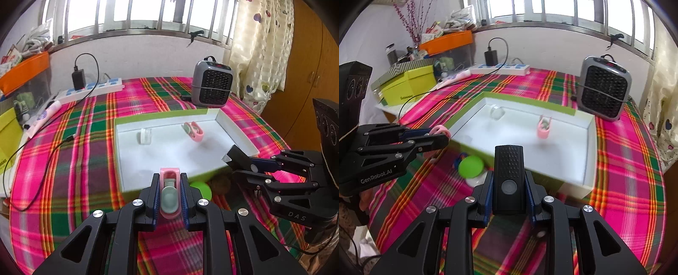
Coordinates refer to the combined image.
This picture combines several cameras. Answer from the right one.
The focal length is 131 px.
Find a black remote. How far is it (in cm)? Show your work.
Pixel: (509, 178)
Opposite edges: (492, 180), (524, 180)
Size in the image = 524 - 492 = 32 px
Real size ≈ 2.6 cm
Depth = focal length · real size / size in the image = 131 · 2.6 / 32 = 10.6 cm
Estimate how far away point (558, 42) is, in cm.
40.6
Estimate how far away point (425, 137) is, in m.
0.121
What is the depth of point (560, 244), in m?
0.043
